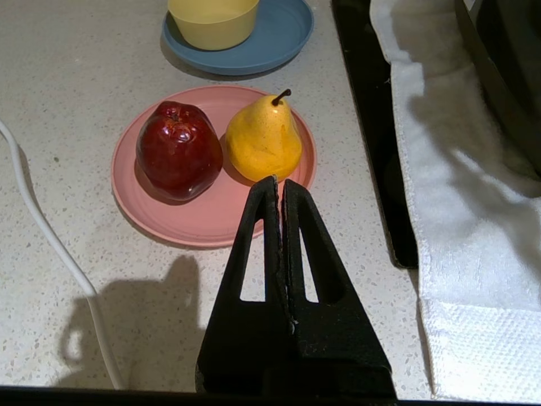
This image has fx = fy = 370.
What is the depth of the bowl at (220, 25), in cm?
46.0
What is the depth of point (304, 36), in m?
0.472
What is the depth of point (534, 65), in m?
0.299
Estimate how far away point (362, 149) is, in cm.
38.2
